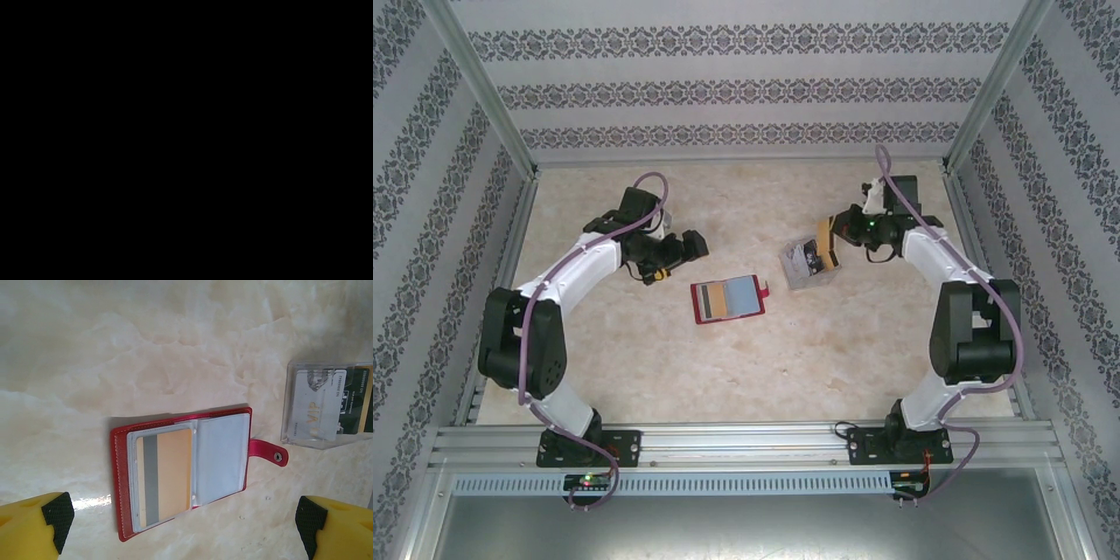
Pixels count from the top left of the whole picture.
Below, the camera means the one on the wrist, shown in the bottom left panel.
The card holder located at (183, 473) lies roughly 12cm from the fingertips.
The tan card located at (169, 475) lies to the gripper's left.
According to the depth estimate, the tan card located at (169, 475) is 21cm from the camera.
